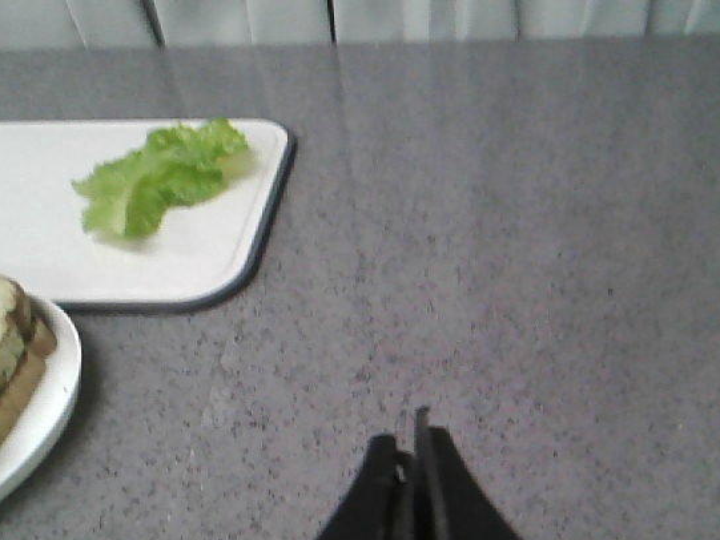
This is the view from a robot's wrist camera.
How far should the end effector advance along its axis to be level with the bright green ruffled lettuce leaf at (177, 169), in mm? about 396 millimeters
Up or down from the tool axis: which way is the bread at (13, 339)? down
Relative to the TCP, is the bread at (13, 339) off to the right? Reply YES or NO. NO
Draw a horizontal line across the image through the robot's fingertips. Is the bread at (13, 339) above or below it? above
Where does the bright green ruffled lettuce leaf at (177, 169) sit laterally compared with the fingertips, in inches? left 6.7 inches
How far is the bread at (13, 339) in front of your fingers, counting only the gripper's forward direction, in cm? about 22.9 centimeters
